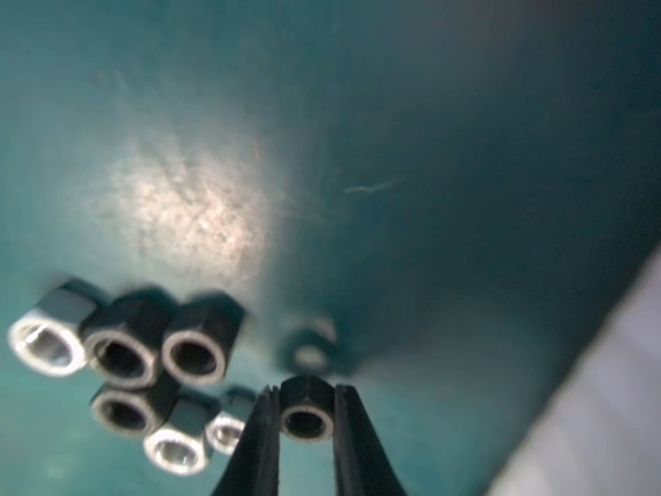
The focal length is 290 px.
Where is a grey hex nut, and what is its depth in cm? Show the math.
Position in the image: (308, 395)
Edges: (281, 408), (333, 408)
Apparent size = 333 - 281 = 52 px
Real size ~ 1.6 cm
Depth = focal length * real size / apparent size = 290 * 1.6 / 52 = 8.9 cm
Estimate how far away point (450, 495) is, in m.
0.12
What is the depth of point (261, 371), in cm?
10.5
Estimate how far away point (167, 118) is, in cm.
7.4
